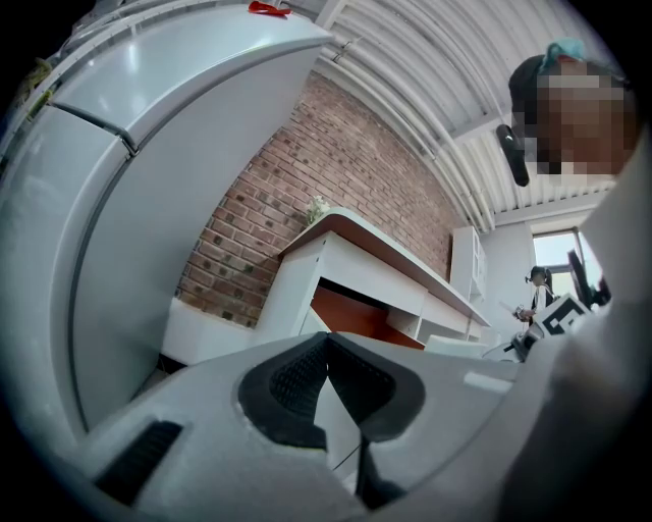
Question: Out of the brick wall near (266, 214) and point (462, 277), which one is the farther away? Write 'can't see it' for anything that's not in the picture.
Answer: Point (462, 277)

